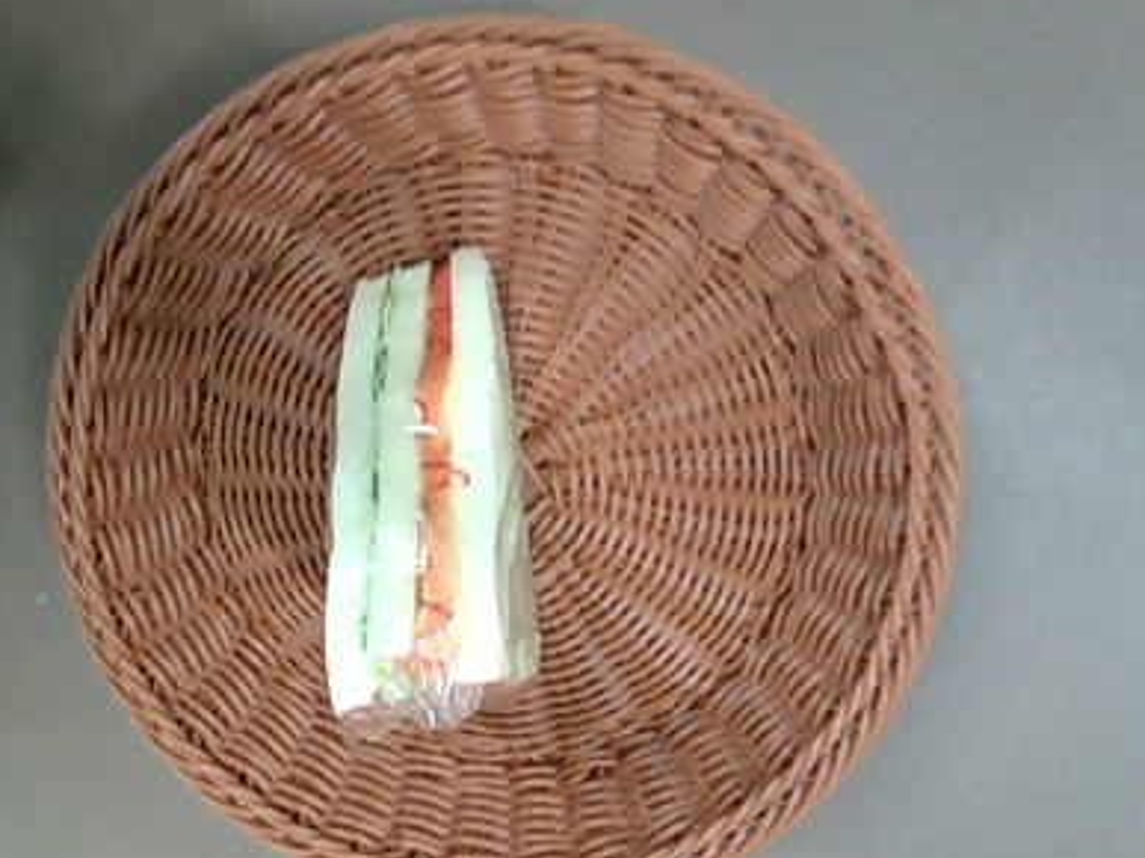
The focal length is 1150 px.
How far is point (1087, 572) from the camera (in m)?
0.395
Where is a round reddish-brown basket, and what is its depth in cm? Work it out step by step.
Pixel: (741, 430)
Edge pixels: (51, 464), (960, 464)
Span in pixels = 960 - 51 = 909 px
True span ≈ 29.1 cm
Depth = focal length · true span / span in pixels = 1150 · 29.1 / 909 = 36.8 cm
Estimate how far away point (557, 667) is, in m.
0.420
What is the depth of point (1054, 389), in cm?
38.4
